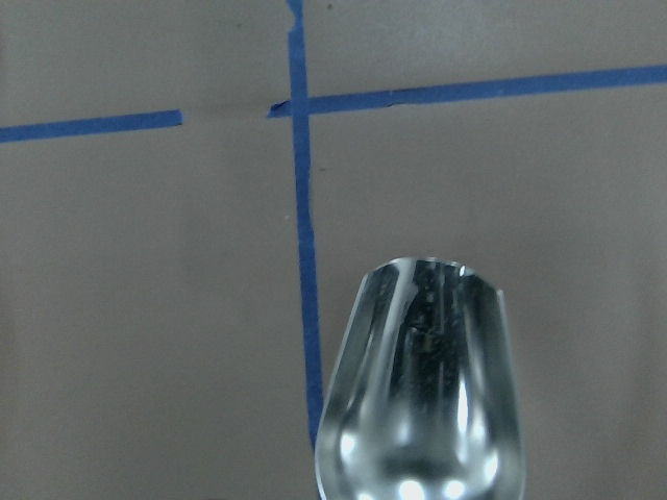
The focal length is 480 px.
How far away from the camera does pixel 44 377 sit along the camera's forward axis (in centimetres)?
30.0

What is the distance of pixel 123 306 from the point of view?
29.5 cm

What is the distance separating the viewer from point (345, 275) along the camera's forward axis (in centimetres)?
27.8

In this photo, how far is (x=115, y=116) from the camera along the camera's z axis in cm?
29.8

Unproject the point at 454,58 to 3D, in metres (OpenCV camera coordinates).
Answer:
(0.068, -0.107, 0.272)

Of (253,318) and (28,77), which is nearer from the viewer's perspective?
(253,318)

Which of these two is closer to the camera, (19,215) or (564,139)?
(564,139)

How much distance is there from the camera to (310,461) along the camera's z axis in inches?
10.98

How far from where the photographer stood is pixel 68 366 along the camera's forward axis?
29.8cm

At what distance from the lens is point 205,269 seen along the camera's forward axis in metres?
0.29

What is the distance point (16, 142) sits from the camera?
306 mm

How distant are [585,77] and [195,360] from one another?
0.27m

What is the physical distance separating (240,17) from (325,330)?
19.3cm

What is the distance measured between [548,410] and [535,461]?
29 mm

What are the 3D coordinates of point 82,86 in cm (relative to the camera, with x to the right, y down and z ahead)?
(-15.7, -10.1, 30.1)

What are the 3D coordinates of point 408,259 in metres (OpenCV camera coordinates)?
(0.040, 0.006, 0.265)

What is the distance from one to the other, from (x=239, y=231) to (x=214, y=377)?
0.289ft

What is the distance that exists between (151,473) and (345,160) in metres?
0.22

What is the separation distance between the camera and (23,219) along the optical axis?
30.4 centimetres

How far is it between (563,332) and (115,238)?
0.876 ft

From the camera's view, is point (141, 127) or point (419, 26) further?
point (141, 127)
